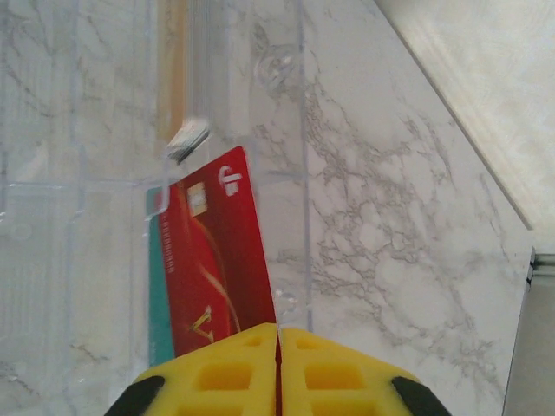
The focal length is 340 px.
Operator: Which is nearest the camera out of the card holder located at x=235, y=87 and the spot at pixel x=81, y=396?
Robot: spot at pixel x=81, y=396
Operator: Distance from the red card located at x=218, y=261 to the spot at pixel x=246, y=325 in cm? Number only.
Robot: 2.2
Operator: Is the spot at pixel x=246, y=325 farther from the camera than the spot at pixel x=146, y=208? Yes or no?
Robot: No.
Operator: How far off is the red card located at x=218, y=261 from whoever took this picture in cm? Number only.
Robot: 10.7
